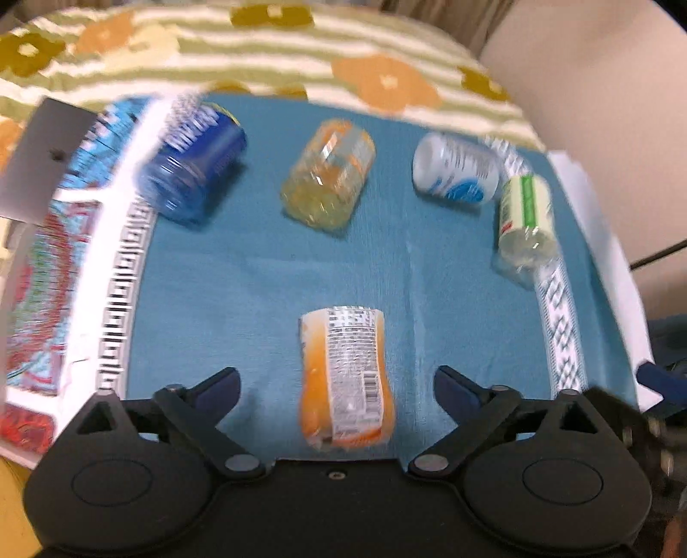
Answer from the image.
Q1. quick q: the spot at pixel (317, 278) under 5in from the cam? Return JSON.
A1. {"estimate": false}

Q2. How far away from the viewer does the spot at pixel (188, 266) sit (inches)? Return JSON.
A2. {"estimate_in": 9.2}

Q3. How far back from the lens is the spot at pixel (328, 233) (inches)? Return JSON.
A3. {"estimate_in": 10.6}

Q4. Straight-line distance, the spot at pixel (291, 547) to the spot at pixel (580, 317) (inches)? Return JSON.
A4. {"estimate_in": 16.2}

Q5. Which would the camera see as farther away: the spot at pixel (291, 547) or the spot at pixel (580, 317)? Return JSON.
A5. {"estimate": "spot at pixel (580, 317)"}

Q6. If you stretched a string from the spot at pixel (188, 266) straight to the spot at pixel (203, 181), how long would it be (inches)? Return JSON.
A6. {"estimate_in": 2.7}

